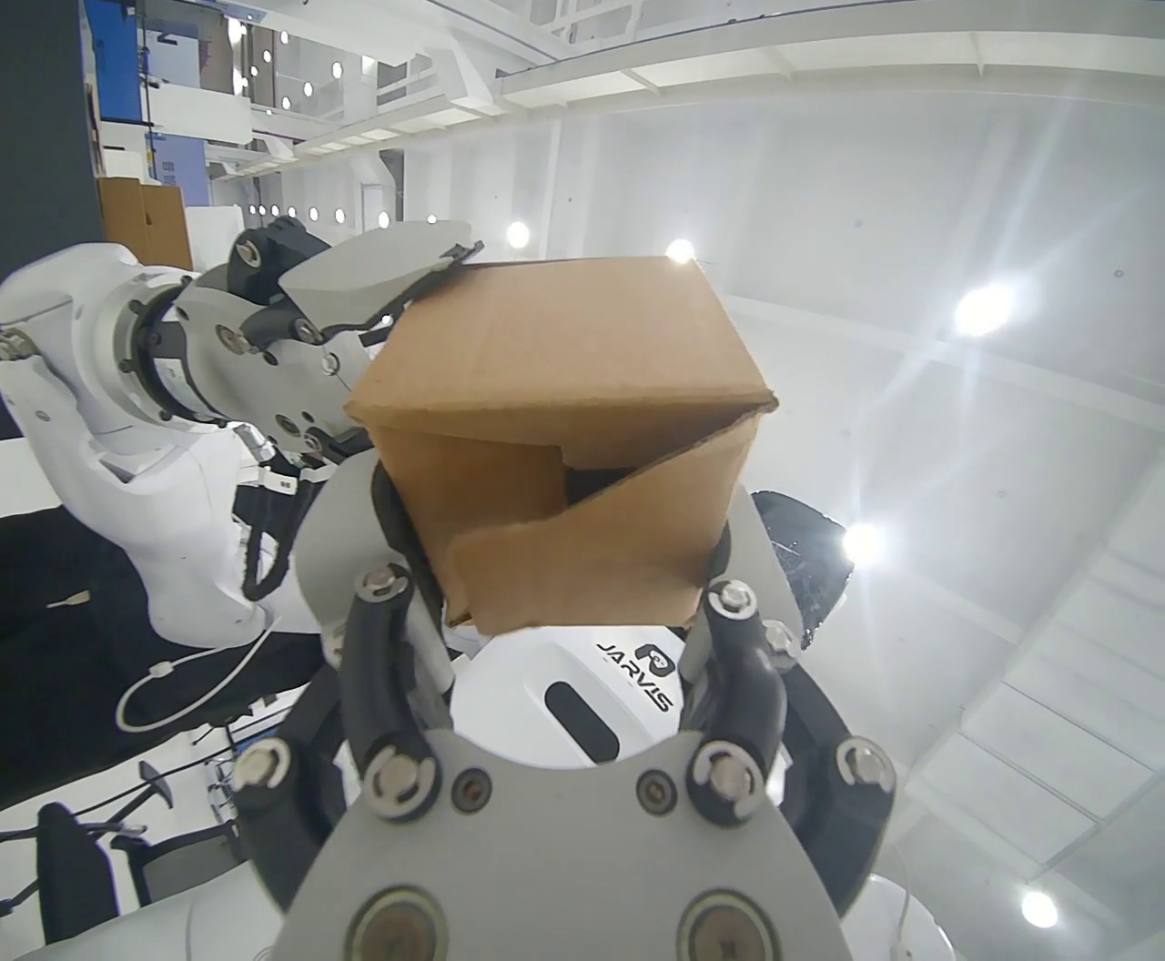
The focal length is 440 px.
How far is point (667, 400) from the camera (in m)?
0.080
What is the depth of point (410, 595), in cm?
8.1
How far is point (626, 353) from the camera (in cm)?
9.0
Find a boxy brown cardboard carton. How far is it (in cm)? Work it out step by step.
Position in the image: (523, 375)
Edge pixels: (379, 455), (754, 436)
Span in the image = sqrt((754 - 379)^2 + (455 - 436)^2) = 375 px
Actual span: about 7.4 cm
Depth = focal length * actual span / span in the image = 440 * 7.4 / 375 = 8.7 cm
